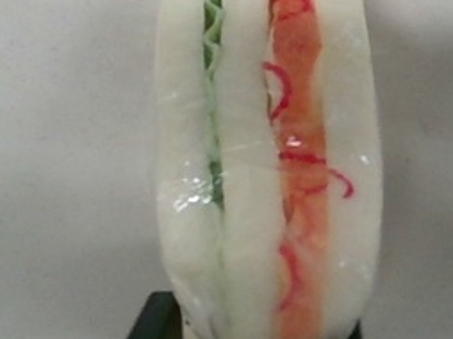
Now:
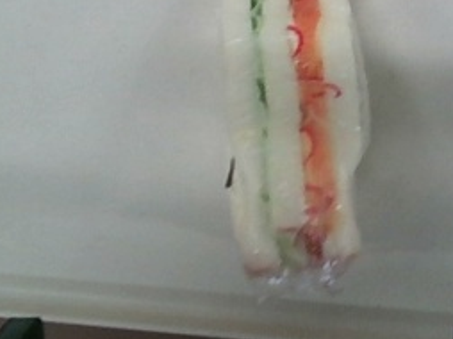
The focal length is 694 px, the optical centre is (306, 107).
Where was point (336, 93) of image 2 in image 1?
[341, 190]
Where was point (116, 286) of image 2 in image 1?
out of view
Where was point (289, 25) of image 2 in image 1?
[267, 63]
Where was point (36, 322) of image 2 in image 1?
on the gripper
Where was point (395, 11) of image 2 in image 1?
[433, 33]
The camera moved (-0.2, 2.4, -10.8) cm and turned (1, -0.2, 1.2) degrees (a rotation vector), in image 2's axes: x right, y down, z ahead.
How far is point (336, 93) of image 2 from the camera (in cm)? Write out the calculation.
Same point in image 1: (341, 190)
Lens distortion: small
With the camera's turn undone = (341, 190) rotated by (-1, 0.2, -1.2) degrees = (345, 202)
Shift in y = 202 − 93 = 109 px
Pixels from centre = 202 − 107 = 95 px
Depth = (focal length × move down − pixels from centre × move ahead) ÷ shift = (694 × 2.4 − 95 × (-10.8)) ÷ 109 = (1665.6 − (-1026)) ÷ 109 = 2691.6 ÷ 109 = 24.7 cm
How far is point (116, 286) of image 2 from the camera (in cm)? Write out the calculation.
Same point in image 1: out of view, so can't triangulate
Depth ≈ 34.7 cm
